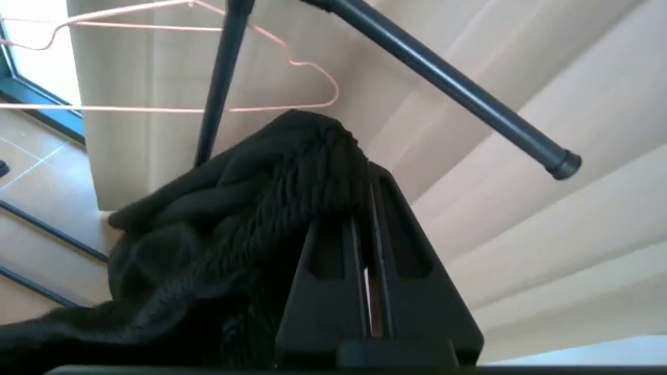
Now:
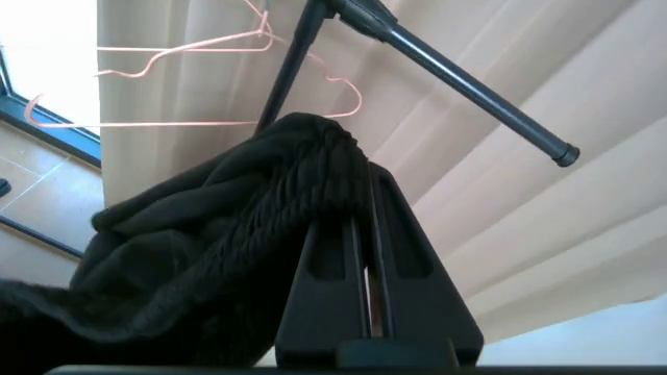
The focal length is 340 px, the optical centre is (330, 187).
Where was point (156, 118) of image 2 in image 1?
[138, 103]
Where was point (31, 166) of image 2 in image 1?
[31, 148]
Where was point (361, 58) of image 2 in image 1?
[342, 42]
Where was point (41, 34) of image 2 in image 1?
[37, 14]
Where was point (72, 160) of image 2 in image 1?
[72, 144]
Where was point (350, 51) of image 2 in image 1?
[330, 34]
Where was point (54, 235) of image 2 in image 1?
[48, 219]
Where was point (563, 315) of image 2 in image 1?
[572, 336]
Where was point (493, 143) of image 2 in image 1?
[493, 145]
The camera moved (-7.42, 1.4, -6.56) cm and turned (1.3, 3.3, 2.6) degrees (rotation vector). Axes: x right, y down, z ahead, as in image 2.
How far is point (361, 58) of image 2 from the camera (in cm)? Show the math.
In image 1: (342, 42)
Lens distortion: small
With the camera's turn undone = (342, 42) rotated by (-1.3, -3.3, -2.6) degrees = (316, 51)
Disparity in x = 316 - 361 = -45 px
Pixels from centre = 316 - 330 = -14 px
Depth = (focal length * move right - pixels from centre * move ahead) / disparity = (340 * (-7.42) - (-14) * (-6.56)) / (-45) = (-2522.8 - 91.84) / (-45) = -2614.64 / (-45) = 58.1 cm
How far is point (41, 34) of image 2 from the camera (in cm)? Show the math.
In image 1: (37, 14)
Lens distortion: small
With the camera's turn undone = (37, 14) rotated by (-1.3, -3.3, -2.6) degrees = (-3, 29)
Disparity in x = -3 - 41 = -44 px
Pixels from centre = -3 - 330 = -333 px
Depth = (focal length * move right - pixels from centre * move ahead) / disparity = (340 * (-7.42) - (-333) * (-6.56)) / (-44) = (-2522.8 - 2184.48) / (-44) = -4707.28 / (-44) = 107.0 cm
